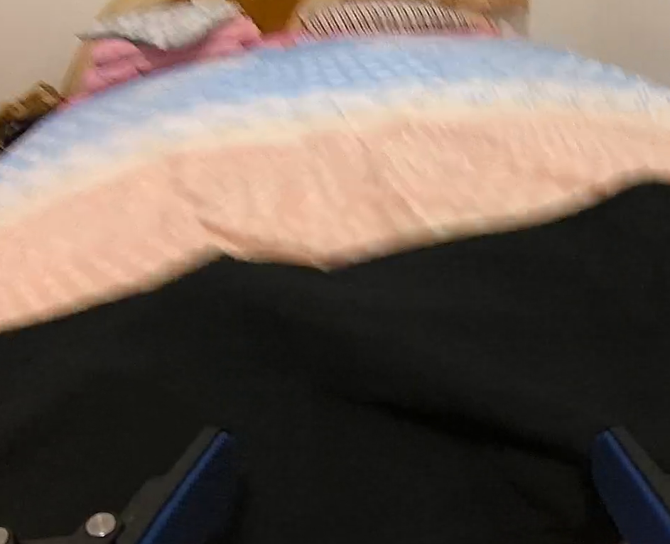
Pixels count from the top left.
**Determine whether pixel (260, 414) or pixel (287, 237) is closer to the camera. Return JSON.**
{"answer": "pixel (260, 414)"}

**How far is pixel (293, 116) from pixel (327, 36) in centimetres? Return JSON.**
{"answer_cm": 97.7}

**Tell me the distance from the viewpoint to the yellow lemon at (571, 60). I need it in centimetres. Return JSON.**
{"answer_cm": null}

